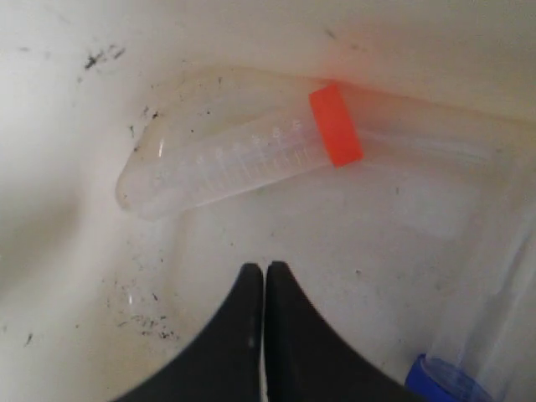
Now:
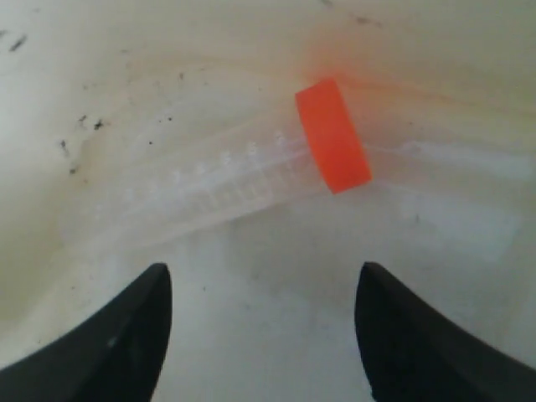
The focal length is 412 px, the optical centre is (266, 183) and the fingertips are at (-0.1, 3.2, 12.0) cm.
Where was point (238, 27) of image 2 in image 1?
[266, 45]
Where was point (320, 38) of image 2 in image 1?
[326, 55]
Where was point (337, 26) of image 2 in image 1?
[338, 48]
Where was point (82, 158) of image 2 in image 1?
[142, 140]
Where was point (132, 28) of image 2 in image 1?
[190, 44]
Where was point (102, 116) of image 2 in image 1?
[159, 109]
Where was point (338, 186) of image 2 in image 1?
[339, 162]
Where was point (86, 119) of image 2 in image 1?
[148, 110]
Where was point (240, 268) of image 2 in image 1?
[262, 226]
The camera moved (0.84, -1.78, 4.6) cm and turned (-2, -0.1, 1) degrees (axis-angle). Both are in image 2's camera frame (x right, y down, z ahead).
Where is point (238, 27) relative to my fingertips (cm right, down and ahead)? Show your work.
Same point in image 1: (266, 45)
Lens distortion: small
Without the rotation = (266, 45) rotated by (2, 0.1, -1) degrees = (264, 29)
Parallax in x = 264 − 238 = 26 px
Pixels from centre = 264 − 266 = -2 px
Depth = (focal length × move right − pixels from centre × move ahead) ÷ parallax = (412 × 0.84 − (-2) × 4.6) ÷ 26 = (346.08 − (-9.2)) ÷ 26 = 355.28 ÷ 26 = 13.7 cm
Right of the camera = (x − centre x) × depth ÷ focal length = (238 − 266) × 13.7 ÷ 412 = -0.9 cm
Down from the camera = (y − centre y) × depth ÷ focal length = (27 − 183) × 13.7 ÷ 412 = -5.2 cm
From the fingertips = (right, down, depth) − fingertips = (-0.9, -5.2, 13.7) − (-0.1, 3.2, 12.0) = (-0.8, -8.4, 1.7) cm
Is that point where the fingertips would close? no
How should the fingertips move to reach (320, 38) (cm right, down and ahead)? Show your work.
Same point in image 1: (326, 55)
Lens distortion: small
Without the rotation = (326, 55) rotated by (2, 0.1, -1) degrees = (325, 38)
Parallax in x = 325 − 320 = 5 px, too small to triangulate
Estimated depth ≈ 13.5 cm
Right of the camera = (x − centre x) × depth ÷ focal length = (320 − 266) × 13.5 ÷ 412 = 1.8 cm
Down from the camera = (y − centre y) × depth ÷ focal length = (38 − 183) × 13.5 ÷ 412 = -4.8 cm
From the fingertips = (right, down, depth) − fingertips = (1.8, -4.8, 13.5) − (-0.1, 3.2, 12.0) = (1.9, -8.0, 1.5) cm
Is that point where the fingertips would close? no
